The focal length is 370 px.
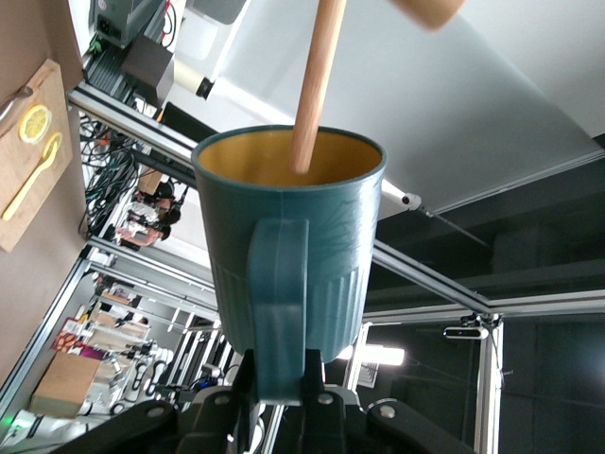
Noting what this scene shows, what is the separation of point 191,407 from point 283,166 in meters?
0.108

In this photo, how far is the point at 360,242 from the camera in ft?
0.411

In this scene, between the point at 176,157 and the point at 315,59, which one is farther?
the point at 176,157

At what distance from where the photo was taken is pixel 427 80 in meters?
2.742

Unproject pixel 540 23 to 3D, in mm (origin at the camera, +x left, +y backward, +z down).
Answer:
(-1361, -2108, -1203)

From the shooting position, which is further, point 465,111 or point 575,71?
point 465,111

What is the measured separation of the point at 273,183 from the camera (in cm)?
17.8

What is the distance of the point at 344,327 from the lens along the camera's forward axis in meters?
0.144

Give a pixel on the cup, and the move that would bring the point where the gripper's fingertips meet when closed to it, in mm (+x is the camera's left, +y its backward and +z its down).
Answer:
(288, 236), offset (-5, 57, -60)

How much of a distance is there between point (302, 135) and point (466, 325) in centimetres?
108.7

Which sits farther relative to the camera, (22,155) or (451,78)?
(451,78)

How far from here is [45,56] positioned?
0.516 m

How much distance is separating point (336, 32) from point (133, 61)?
70.3 centimetres

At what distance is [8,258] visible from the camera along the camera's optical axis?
0.769 metres

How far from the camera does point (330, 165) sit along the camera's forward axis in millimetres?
174

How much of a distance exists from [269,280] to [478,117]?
3.256 m

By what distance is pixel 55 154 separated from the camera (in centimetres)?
69.3

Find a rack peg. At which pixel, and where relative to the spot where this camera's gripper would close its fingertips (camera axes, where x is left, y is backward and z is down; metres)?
(317, 85), offset (-0.015, 0.023, -0.118)

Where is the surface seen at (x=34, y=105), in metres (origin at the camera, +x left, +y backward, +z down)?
(0.386, -0.518, -0.179)
